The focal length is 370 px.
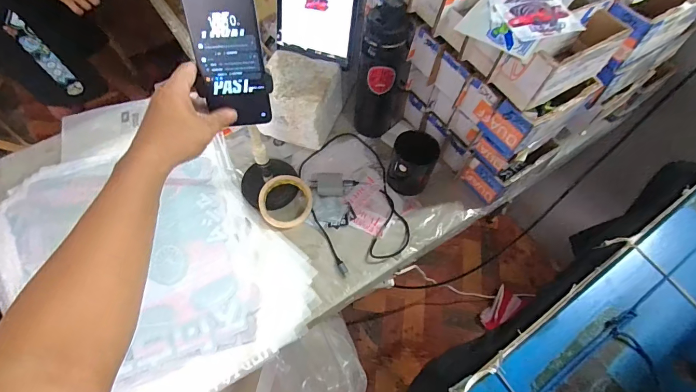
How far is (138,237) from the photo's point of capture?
1.177 ft

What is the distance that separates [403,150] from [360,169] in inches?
4.39

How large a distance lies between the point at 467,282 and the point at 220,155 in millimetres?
1074

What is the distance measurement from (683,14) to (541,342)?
1.650 ft

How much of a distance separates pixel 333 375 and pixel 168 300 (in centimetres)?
42.3

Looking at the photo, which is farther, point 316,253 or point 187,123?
point 316,253

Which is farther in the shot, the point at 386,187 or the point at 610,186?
the point at 610,186

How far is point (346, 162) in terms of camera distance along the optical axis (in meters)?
0.758

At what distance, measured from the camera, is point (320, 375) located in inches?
32.39

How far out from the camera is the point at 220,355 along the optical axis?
54.9cm

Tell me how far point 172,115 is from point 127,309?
19.8 centimetres

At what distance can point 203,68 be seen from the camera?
44.3cm

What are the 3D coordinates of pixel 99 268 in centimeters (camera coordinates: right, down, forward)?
(-20.9, 6.1, 31.5)

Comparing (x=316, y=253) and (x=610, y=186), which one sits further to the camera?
(x=610, y=186)

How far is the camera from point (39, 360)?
25.5cm

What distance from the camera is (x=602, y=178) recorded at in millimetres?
1087

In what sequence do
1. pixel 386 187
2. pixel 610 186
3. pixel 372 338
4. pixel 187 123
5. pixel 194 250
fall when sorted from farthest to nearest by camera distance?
pixel 372 338 → pixel 610 186 → pixel 386 187 → pixel 194 250 → pixel 187 123

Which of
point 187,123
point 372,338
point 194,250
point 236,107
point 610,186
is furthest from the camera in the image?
point 372,338

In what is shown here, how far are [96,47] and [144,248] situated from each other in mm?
1545

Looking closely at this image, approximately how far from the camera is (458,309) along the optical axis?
137.5 cm

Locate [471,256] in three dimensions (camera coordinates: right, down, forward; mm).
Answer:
(476, 236, 1445)

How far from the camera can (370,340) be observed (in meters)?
1.333

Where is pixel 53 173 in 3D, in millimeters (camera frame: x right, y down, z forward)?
(-550, -41, 703)
